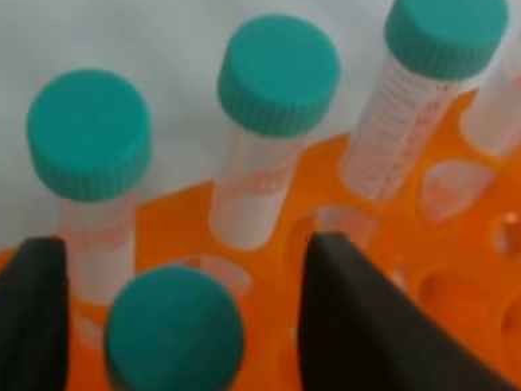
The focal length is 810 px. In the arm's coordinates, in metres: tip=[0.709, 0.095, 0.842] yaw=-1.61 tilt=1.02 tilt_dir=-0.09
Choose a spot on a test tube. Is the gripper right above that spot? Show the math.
Test tube: pixel (175, 350)
Spot straight below the gripper: (187, 294)
Offset right in the picture ≈ -0.002 m
Offset up in the picture ≈ -0.013 m
Picture right, in the arm's axes = (cos(yaw), sin(yaw)) = (cos(-1.61), sin(-1.61)) = (-0.039, -0.999)
Picture up, in the arm's axes = (-sin(yaw), cos(yaw)) = (0.999, -0.039)
Move = offset right · picture right + offset up · picture up = -0.002 · (-0.039, -0.999) + (-0.013) · (0.999, -0.039) = (-0.013, 0.003) m
New position = tip + move = (0.709, 0.095) + (-0.013, 0.003) = (0.696, 0.098) m
Distance to move = √((-0.013)² + 0.003²) = 0.013 m
Lined up (within 0.02 m)? 0.013 < 0.02, so yes
